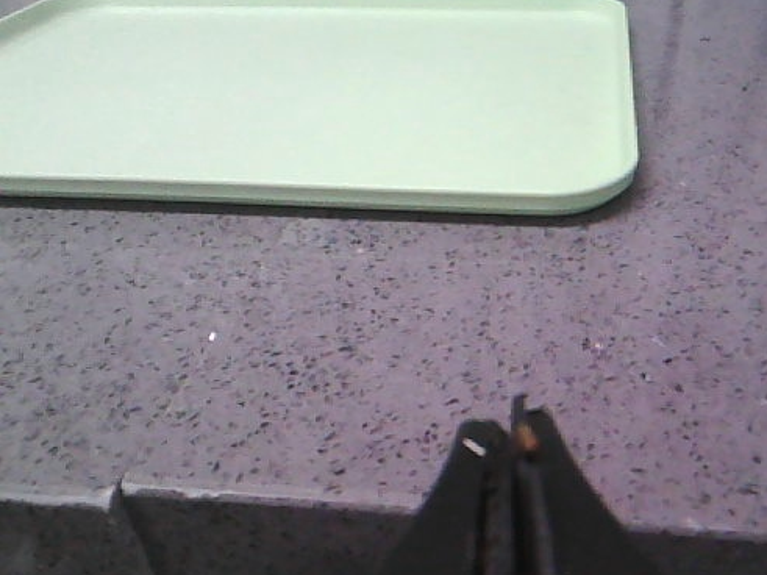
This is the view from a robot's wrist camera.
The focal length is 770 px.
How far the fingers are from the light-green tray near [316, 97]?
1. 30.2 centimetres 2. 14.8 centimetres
1.
